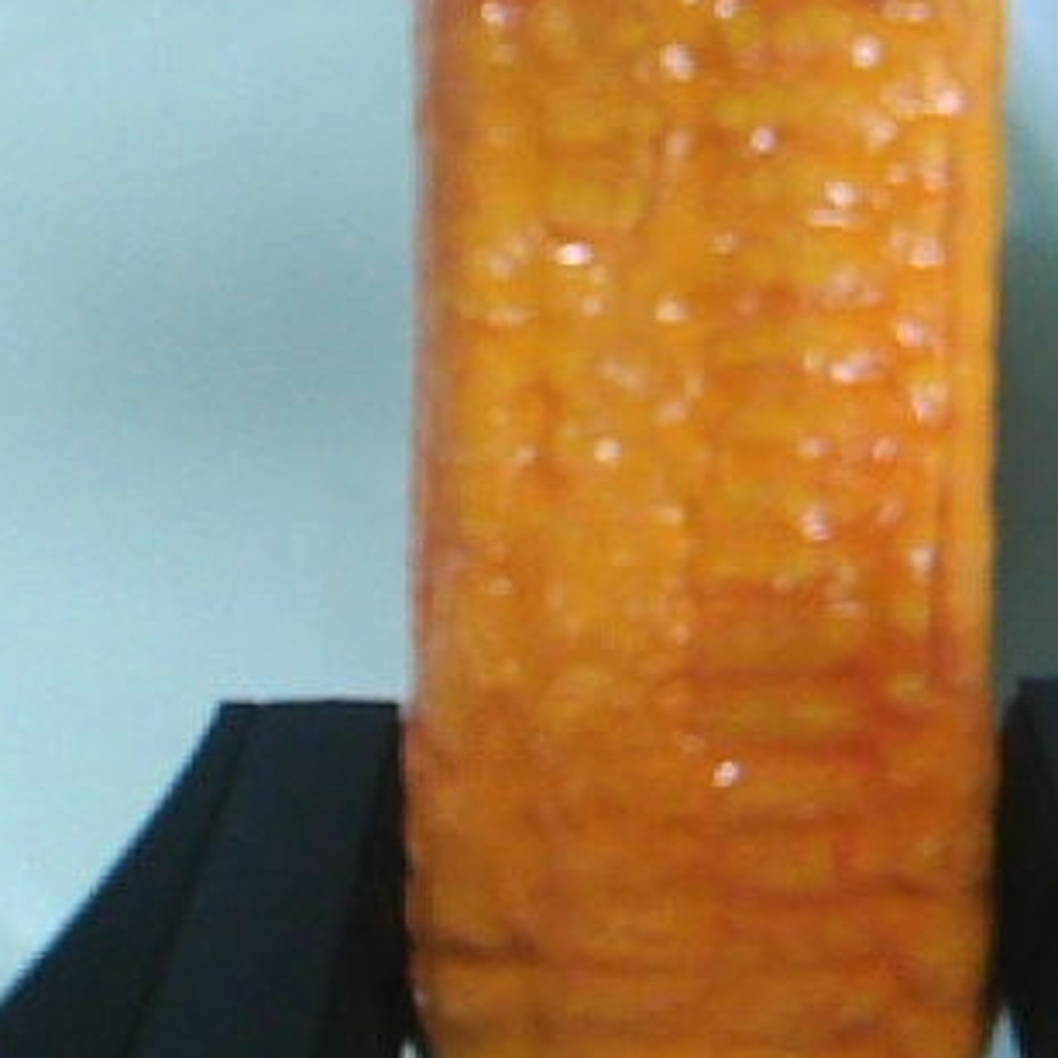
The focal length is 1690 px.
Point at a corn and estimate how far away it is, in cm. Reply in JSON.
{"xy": [712, 32], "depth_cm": 9.8}
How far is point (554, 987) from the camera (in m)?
0.10
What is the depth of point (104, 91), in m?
0.23
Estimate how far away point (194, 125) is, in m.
0.23
